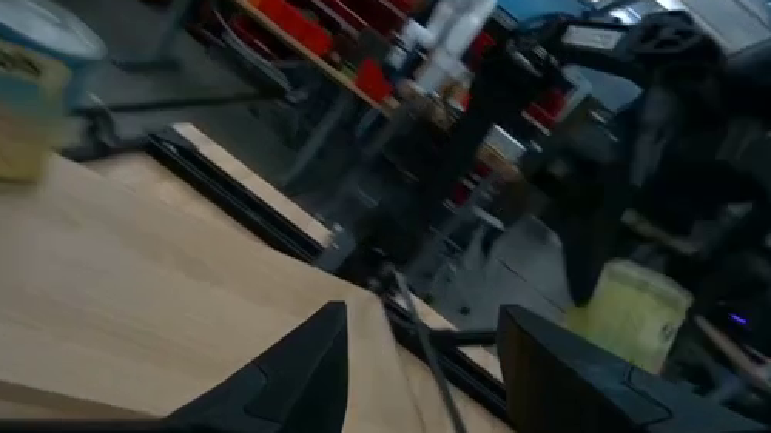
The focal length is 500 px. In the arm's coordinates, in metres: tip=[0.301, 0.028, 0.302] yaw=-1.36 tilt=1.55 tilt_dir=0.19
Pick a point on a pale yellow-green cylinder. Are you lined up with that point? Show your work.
Pale yellow-green cylinder: pixel (628, 308)
Spot straight below the gripper: below the picture
Gap right in the picture ≈ 0.165 m
Gap up in the picture ≈ 0.172 m
Picture right, in the arm's axes = (cos(yaw), sin(yaw)) = (cos(-1.36), sin(-1.36)) = (0.209, -0.978)
Picture up, in the arm's axes = (-sin(yaw), cos(yaw)) = (0.978, 0.209)
Move = gap right * picture right + gap up * picture up = 0.165 * (0.209, -0.978) + 0.172 * (0.978, 0.209) = (0.203, -0.125) m
Goal = tip + move = (0.301, 0.028) + (0.203, -0.125) = (0.504, -0.097) m
Length of the move = sqrt(0.203^2 + (-0.125)^2) = 0.238 m
Lined up (within 0.02 m)? 0.238 >= 0.02, so no
